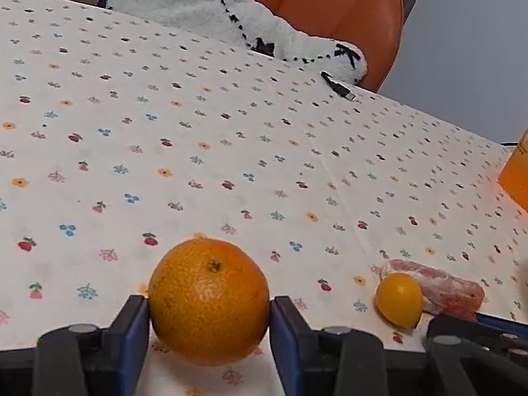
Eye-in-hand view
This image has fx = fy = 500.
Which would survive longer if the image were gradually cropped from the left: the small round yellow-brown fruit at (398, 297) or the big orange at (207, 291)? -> The small round yellow-brown fruit.
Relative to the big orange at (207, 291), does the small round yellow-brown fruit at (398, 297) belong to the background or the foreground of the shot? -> The background.
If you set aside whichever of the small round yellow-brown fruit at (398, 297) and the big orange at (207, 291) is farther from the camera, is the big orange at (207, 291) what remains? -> Yes.
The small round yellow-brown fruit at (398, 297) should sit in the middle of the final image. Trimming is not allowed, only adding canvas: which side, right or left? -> Right.
